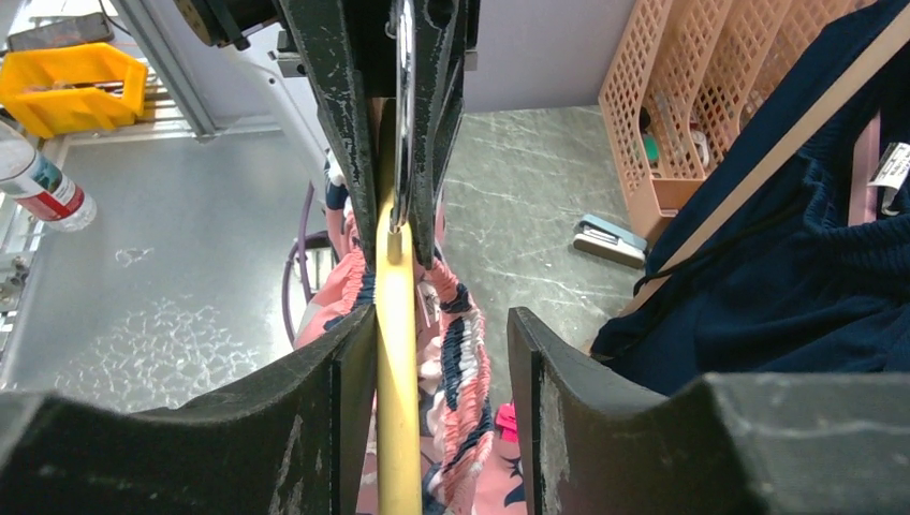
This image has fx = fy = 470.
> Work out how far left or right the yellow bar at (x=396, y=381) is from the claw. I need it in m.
0.013 m left.
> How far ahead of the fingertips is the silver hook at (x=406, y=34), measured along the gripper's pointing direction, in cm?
4.9 cm.
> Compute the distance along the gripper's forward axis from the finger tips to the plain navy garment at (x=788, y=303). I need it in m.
0.098 m.
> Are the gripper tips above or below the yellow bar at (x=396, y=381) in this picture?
Above.
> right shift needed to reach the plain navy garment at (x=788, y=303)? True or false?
True.
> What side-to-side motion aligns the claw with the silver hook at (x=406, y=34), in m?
0.011 m left.
